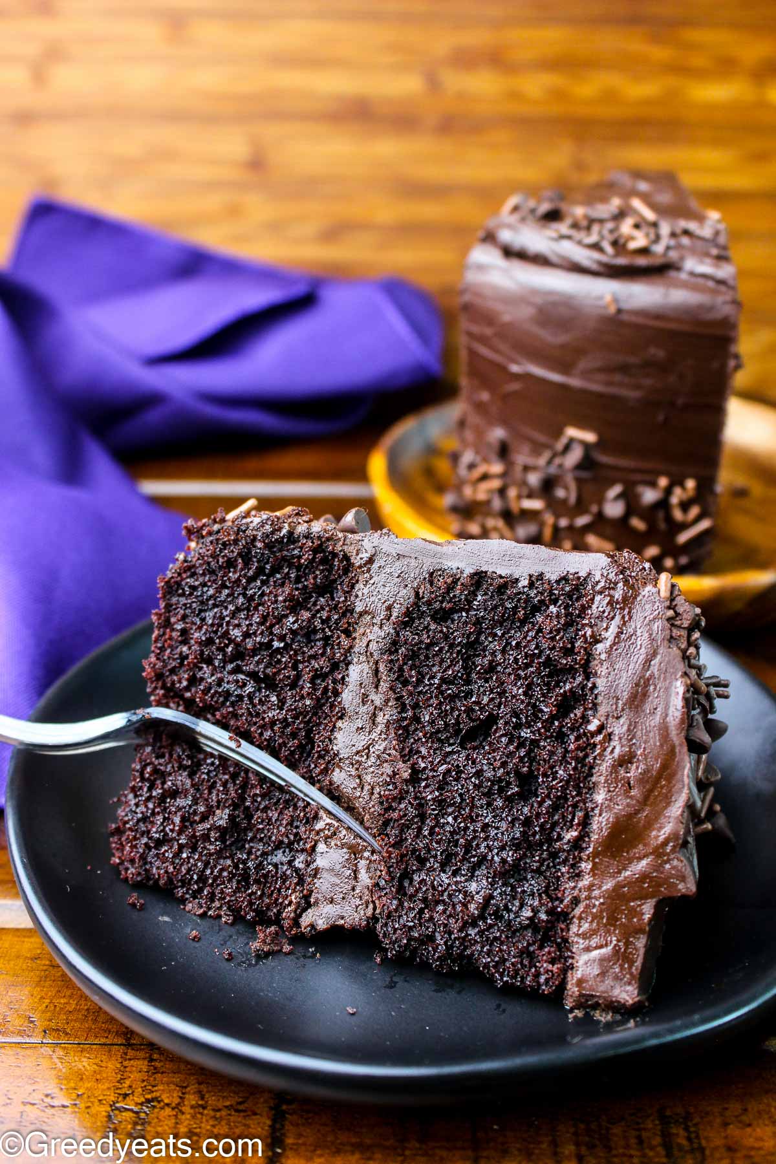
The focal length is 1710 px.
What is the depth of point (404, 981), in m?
0.305
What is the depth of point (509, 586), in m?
0.318
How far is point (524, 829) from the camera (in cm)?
31.5
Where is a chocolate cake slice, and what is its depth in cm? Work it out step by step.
Position in the image: (428, 747)
Endpoints: (149, 678), (722, 817)
Size in pixels = √((722 − 149)² + (817 − 678)²) = 590 px
Physical size ≈ 11.0 cm
Distance = focal length × physical size ÷ size in pixels = 1710 × 11.0 ÷ 590 = 31.9 cm
